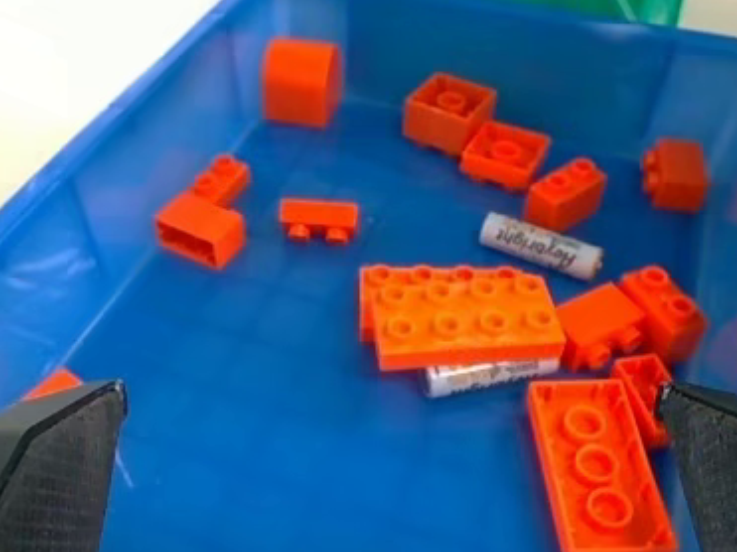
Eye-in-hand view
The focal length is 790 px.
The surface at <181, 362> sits 10 in from the camera.
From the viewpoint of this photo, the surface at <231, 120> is 14 in away.
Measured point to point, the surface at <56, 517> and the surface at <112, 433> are 1 in apart.
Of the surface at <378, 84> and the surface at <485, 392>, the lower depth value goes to the surface at <485, 392>.
